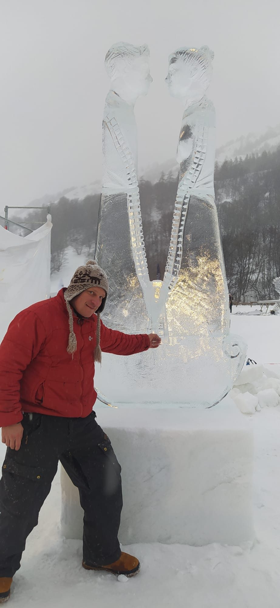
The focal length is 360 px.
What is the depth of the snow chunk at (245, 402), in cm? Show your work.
Edge pixels: (233, 399), (258, 399)
Actual size: about 22.1 cm
Apparent size = 258 - 233 = 25 px
Depth = focal length * actual size / apparent size = 360 * 22.1 / 25 = 318.2 cm
